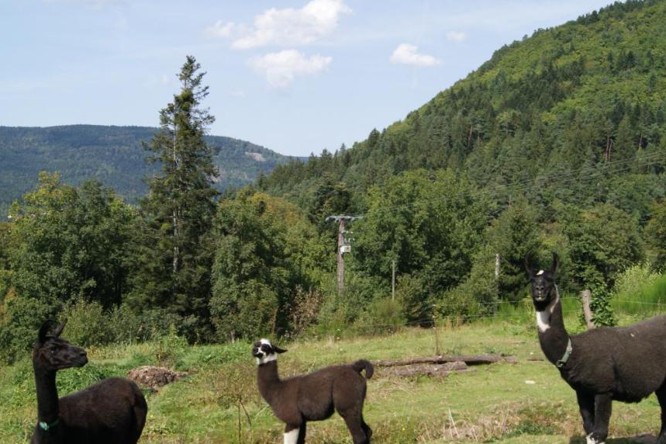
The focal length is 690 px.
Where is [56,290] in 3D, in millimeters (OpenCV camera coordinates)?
(-17548, 4367, 42273)

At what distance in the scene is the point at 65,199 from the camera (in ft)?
157

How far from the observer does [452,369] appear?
19014mm

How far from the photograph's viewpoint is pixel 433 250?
5455 cm

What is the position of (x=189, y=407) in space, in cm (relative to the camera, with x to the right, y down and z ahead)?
(-339, 437, 1598)

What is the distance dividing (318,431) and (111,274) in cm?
3652

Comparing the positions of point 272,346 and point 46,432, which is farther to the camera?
point 272,346

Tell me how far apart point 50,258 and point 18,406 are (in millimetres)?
27840

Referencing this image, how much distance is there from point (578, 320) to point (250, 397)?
14835 mm

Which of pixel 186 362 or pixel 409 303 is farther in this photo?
pixel 409 303

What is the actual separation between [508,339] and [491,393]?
29.4ft

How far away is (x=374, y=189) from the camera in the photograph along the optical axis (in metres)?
60.3

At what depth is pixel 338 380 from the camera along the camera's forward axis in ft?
31.9

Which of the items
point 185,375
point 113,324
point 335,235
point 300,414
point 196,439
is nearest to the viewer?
point 300,414

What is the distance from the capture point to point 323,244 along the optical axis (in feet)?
235

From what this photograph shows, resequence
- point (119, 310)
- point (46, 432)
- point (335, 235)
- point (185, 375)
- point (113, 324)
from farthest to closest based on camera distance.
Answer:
1. point (335, 235)
2. point (119, 310)
3. point (113, 324)
4. point (185, 375)
5. point (46, 432)

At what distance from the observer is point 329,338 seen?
28.5 meters

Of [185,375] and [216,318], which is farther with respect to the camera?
[216,318]

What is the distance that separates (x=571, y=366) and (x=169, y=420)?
354 inches

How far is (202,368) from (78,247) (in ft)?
88.9

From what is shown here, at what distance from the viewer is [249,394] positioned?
16.1 m

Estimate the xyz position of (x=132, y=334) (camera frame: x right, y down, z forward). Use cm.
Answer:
(-1001, 562, 3368)

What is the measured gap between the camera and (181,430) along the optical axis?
1383cm
